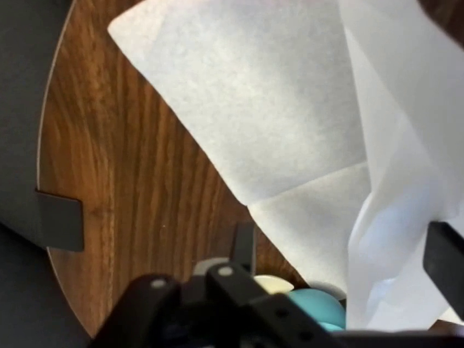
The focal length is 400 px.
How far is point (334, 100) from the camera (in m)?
0.20
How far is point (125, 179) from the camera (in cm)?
23.4
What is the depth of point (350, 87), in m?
0.19
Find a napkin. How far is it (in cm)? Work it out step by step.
Location: (290, 104)
Endpoints: (240, 201), (437, 25)
Size in pixels = sqrt((437 - 240)^2 + (201 - 25)^2) = 264 px
Actual size: about 13.5 cm
Distance = focal length * actual size / size in pixels = 400 * 13.5 / 264 = 20.5 cm
